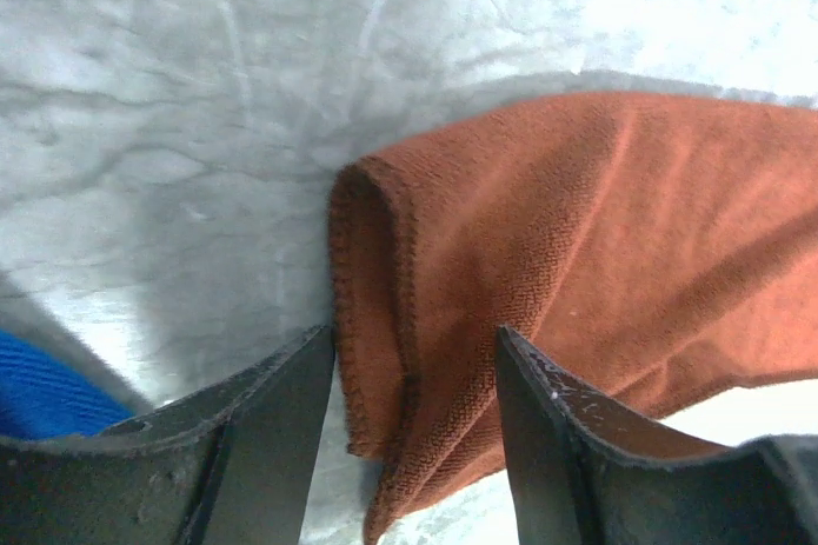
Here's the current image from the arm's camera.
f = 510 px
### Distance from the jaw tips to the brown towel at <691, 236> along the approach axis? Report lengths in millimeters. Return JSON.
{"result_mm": 61}

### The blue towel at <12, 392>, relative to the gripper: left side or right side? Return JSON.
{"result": "left"}

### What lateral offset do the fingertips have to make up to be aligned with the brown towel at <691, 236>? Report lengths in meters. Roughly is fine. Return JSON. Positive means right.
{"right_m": 0.11}

